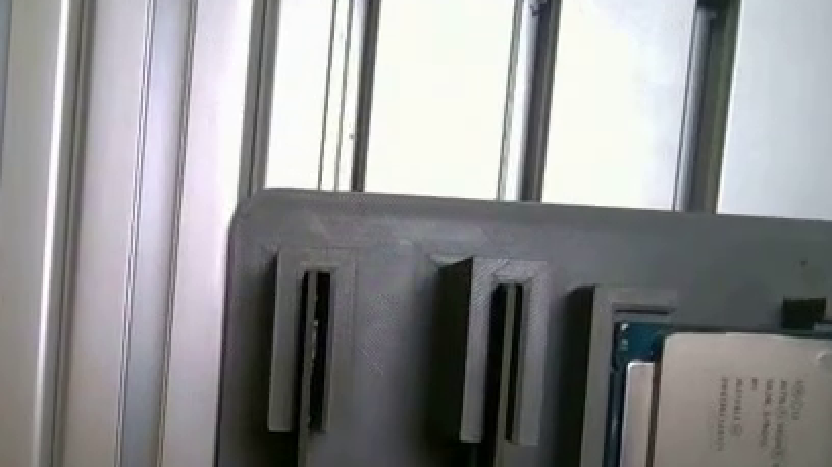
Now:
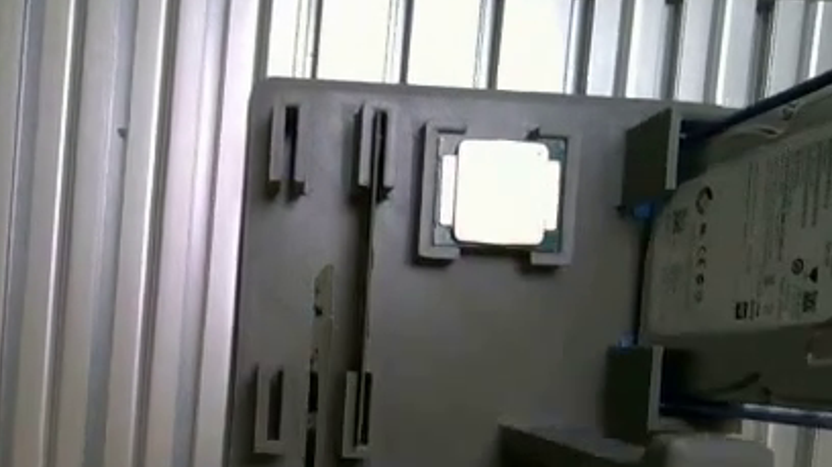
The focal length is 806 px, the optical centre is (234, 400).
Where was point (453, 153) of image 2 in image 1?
[649, 358]
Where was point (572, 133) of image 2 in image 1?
out of view
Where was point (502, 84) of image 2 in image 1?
[729, 200]
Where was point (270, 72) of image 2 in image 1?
[272, 173]
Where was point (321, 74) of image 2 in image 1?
[373, 178]
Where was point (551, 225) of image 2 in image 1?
out of view
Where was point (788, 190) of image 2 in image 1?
out of view
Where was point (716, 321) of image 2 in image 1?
out of view
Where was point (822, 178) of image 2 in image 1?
out of view
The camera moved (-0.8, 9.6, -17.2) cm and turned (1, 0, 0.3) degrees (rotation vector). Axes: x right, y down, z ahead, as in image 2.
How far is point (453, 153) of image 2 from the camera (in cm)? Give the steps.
In image 1: (649, 358)
Lens distortion: small
Without the rotation = (649, 358) rotated by (-1, 0, -0.3) degrees = (648, 370)
Parallax in y = 370 - 153 = 217 px
Pixels from centre = 370 - 400 = -30 px
Depth = (focal length * move down - pixels from centre * move ahead) / parallax = (806 * 9.6 - (-30) * (-17.2)) / 217 = (7737.6 - 516) / 217 = 7221.6 / 217 = 33.3 cm
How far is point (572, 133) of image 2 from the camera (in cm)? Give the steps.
In image 1: out of view, so can't triangulate
Estimated depth: about 33.3 cm
